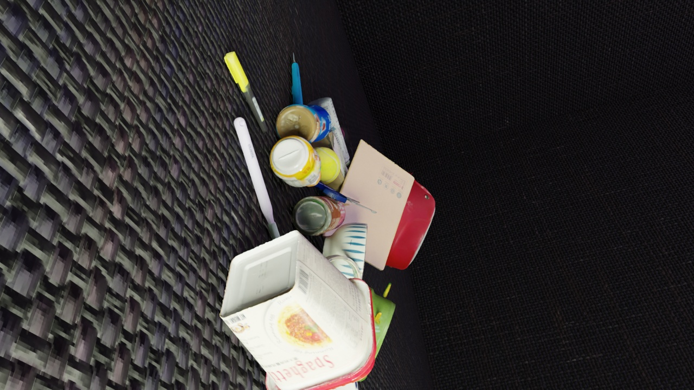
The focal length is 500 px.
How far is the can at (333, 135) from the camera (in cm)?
104.2
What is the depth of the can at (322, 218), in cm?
77.4
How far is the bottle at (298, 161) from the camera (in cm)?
70.7
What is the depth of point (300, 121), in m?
0.809
